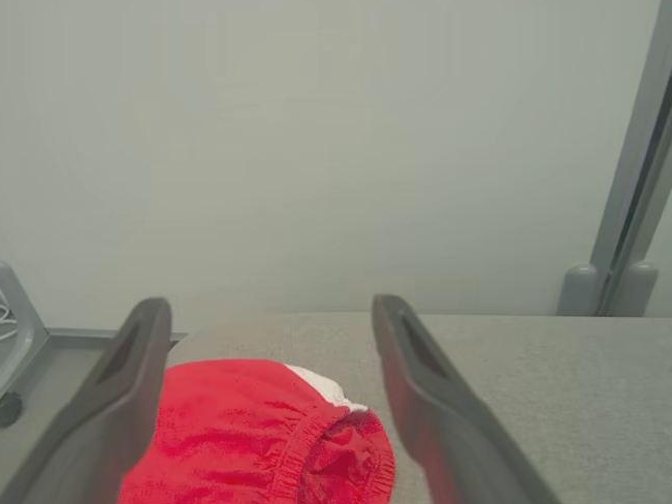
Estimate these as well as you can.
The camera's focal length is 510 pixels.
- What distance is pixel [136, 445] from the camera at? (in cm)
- 8.0cm.
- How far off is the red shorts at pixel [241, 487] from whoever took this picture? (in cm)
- 26.1cm.
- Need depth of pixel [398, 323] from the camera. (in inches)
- 3.7in.
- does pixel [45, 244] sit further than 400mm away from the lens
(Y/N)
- Y.
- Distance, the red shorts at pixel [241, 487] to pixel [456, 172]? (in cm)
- 51.0cm.
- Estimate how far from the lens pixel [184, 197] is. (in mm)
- 732mm.
